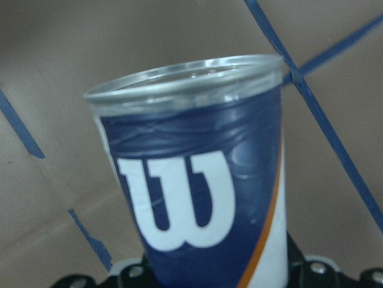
**Question:** Give me the in-plane correction for aiming the gripper at the bucket at (194, 190).
**Answer:** left 1.2cm and up 4.1cm

